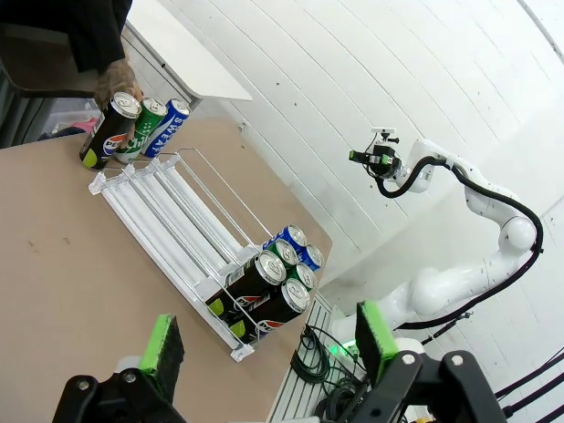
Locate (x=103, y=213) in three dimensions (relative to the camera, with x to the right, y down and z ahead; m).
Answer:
(-0.285, 0.003, 0.475)

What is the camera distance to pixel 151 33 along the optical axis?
1.159 metres

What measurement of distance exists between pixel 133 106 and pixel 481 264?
93.4 cm

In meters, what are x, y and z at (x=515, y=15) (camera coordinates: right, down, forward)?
(1.476, -1.239, 1.427)

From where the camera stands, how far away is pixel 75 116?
1608mm

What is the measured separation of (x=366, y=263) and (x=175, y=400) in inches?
74.00

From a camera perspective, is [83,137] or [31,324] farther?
[83,137]

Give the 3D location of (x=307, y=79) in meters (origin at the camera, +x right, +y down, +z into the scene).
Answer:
(0.156, -0.808, 1.915)

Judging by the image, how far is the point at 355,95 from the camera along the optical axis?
6.114 feet

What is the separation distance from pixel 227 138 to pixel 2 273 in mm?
811

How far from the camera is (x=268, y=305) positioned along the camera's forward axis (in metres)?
0.473

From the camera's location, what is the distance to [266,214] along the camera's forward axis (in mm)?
903

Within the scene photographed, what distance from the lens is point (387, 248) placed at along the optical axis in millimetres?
2040

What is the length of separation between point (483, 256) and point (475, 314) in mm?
486

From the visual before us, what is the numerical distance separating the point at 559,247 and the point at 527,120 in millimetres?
919

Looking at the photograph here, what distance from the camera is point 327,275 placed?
223.1cm

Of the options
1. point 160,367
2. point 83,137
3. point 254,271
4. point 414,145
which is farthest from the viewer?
point 414,145

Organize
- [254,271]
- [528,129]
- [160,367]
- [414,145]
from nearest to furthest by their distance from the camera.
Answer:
1. [160,367]
2. [254,271]
3. [414,145]
4. [528,129]

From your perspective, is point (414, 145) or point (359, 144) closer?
point (414, 145)

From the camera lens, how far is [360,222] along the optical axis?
2.049 meters

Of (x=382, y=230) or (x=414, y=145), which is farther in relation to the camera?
(x=382, y=230)

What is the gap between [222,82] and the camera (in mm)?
1405

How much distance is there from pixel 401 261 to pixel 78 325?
6.531 ft
